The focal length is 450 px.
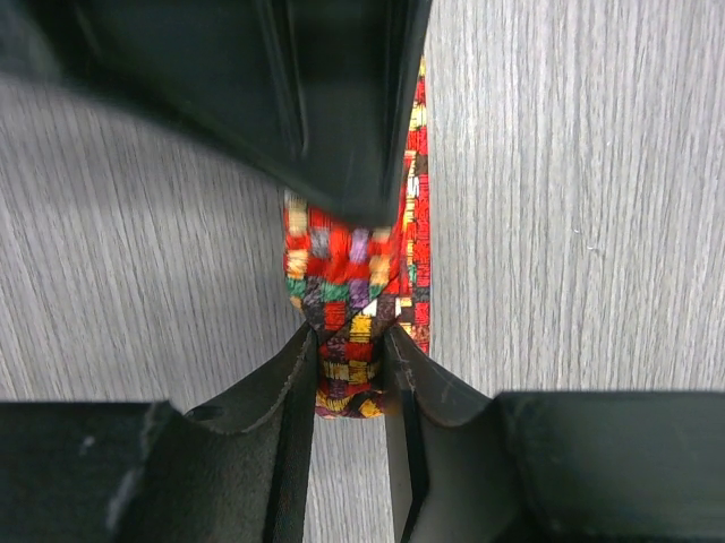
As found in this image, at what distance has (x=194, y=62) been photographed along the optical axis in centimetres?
7.9

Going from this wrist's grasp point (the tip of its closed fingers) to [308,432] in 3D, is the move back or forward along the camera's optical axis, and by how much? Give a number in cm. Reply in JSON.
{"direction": "back", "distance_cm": 3.4}

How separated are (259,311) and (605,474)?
136 millimetres

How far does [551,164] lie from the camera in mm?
145

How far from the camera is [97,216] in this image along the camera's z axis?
0.15m

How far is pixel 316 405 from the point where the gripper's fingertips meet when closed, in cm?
2.8

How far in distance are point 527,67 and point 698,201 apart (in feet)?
0.25

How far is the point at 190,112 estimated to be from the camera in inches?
3.39

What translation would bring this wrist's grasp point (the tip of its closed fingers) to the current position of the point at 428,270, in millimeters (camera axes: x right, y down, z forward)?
(25, -19, 1)

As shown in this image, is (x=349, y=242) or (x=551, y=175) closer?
(x=349, y=242)

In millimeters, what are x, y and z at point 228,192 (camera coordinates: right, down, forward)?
(-44, -26, 145)

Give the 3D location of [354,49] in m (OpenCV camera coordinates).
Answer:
(-0.002, -0.040, 0.078)

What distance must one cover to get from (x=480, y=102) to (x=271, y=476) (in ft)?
0.40

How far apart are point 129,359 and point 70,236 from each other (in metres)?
0.05

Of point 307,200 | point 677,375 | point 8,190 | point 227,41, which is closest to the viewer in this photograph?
point 227,41

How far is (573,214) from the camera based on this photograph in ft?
0.49

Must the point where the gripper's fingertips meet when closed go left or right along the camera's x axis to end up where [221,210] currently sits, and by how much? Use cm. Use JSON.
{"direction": "left", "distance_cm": 4.3}

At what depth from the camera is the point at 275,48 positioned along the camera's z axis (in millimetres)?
77

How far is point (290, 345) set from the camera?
0.388ft

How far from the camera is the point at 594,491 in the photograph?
30mm

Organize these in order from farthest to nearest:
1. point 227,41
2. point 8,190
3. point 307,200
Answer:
point 8,190
point 307,200
point 227,41

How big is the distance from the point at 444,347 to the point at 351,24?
0.12m

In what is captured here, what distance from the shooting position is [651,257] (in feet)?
0.51

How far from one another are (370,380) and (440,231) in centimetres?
5.4

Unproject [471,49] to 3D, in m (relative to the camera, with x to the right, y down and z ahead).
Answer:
(0.033, -0.069, 0.135)

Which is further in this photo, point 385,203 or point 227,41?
point 385,203

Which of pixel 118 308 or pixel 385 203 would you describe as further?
pixel 118 308
